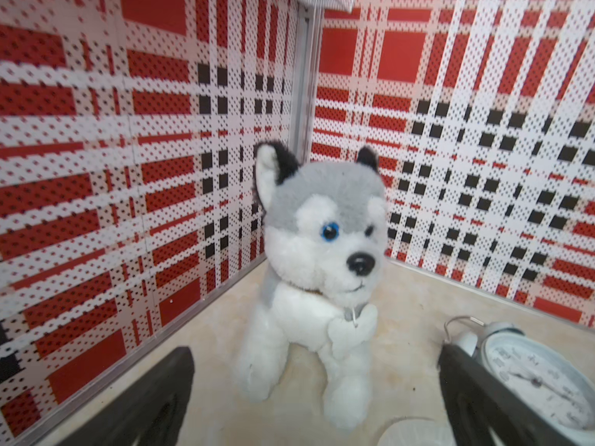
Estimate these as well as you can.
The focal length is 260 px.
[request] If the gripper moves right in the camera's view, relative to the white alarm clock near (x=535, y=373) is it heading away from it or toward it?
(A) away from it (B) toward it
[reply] B
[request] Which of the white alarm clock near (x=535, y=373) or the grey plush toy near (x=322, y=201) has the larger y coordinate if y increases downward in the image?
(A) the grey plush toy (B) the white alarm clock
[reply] B
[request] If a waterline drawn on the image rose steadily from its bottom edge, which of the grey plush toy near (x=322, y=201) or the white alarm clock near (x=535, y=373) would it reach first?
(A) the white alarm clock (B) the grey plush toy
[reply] A
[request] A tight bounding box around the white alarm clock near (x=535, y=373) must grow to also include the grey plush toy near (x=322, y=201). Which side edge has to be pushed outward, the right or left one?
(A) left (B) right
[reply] A
